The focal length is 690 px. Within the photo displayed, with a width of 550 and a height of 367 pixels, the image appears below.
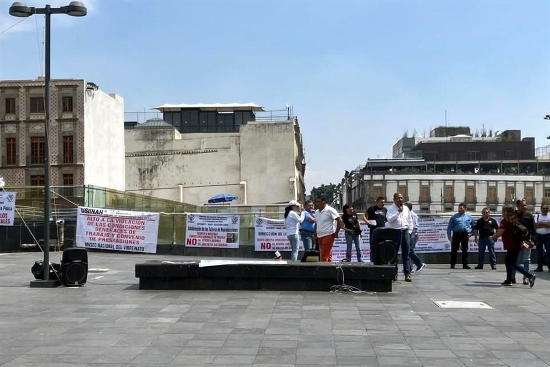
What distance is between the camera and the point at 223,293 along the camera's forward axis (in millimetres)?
11922

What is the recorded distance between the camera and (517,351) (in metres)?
7.27

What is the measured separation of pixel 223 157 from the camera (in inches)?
2352

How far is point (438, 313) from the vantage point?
387 inches

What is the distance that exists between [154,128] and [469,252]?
146ft

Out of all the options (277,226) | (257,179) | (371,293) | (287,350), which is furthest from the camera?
(257,179)

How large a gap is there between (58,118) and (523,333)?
45388 millimetres

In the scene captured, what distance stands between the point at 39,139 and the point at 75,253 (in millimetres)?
39545

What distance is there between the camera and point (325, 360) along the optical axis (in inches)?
268

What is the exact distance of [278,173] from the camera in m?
59.3

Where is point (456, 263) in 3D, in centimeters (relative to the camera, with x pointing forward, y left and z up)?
(2039, -539, -238)

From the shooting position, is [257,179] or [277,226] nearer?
[277,226]

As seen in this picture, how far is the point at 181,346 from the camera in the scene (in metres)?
7.51

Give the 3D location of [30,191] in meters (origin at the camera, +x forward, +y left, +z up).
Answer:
(29.73, 10.59, -0.36)

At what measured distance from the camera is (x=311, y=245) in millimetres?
17188

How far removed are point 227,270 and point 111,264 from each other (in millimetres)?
7940

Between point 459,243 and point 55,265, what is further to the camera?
point 459,243

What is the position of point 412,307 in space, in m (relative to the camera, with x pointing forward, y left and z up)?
(10.40, -2.08, -1.88)

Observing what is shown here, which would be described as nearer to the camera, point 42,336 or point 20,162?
point 42,336

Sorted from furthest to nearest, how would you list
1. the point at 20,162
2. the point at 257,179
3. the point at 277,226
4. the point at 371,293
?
1. the point at 257,179
2. the point at 20,162
3. the point at 277,226
4. the point at 371,293

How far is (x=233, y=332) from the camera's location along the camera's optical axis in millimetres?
8305

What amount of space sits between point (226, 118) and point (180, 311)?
60924 millimetres

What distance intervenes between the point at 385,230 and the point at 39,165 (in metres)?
41.8
